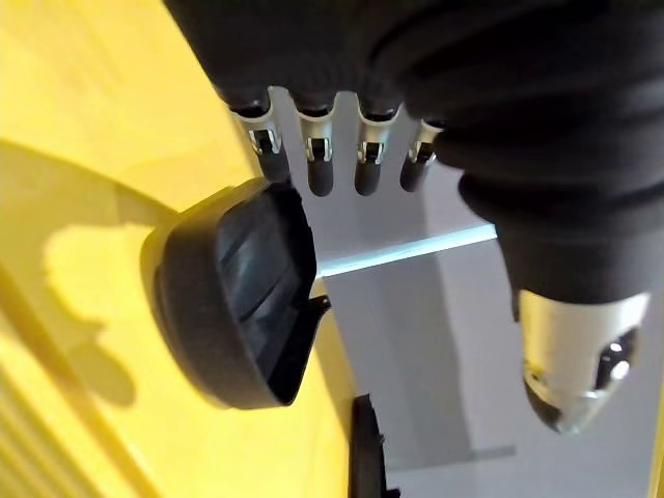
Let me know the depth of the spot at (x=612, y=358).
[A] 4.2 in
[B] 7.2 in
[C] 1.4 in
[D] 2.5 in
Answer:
[A] 4.2 in
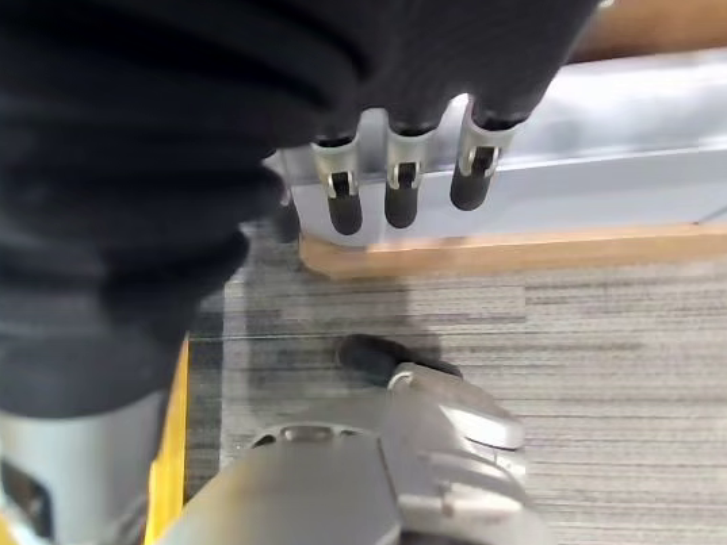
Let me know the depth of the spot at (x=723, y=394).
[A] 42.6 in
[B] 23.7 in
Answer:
[B] 23.7 in
